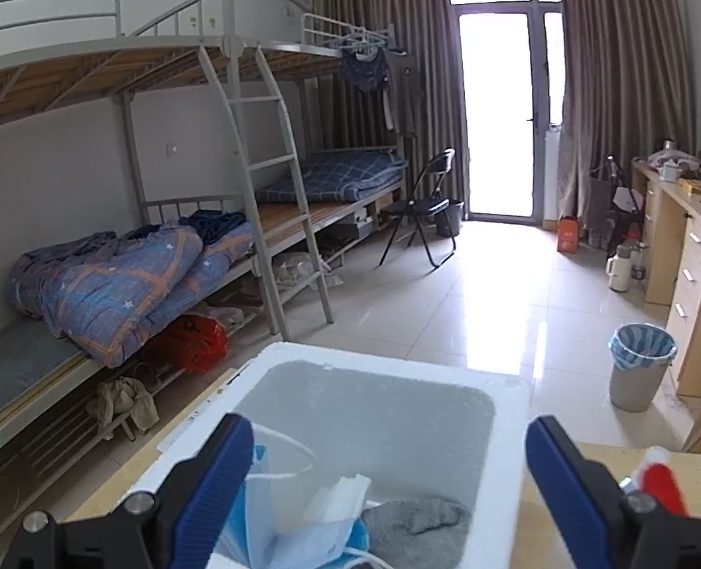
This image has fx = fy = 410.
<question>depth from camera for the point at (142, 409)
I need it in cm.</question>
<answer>That's 147.0 cm.</answer>
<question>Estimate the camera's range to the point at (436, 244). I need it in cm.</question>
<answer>309.2 cm or so.</answer>
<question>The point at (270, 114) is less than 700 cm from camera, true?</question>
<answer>Yes.</answer>
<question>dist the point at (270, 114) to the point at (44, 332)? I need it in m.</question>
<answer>It's about 2.609 m.</answer>
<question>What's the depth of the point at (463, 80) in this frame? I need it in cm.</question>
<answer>It's 309.8 cm away.</answer>
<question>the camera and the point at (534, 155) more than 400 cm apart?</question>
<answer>No.</answer>
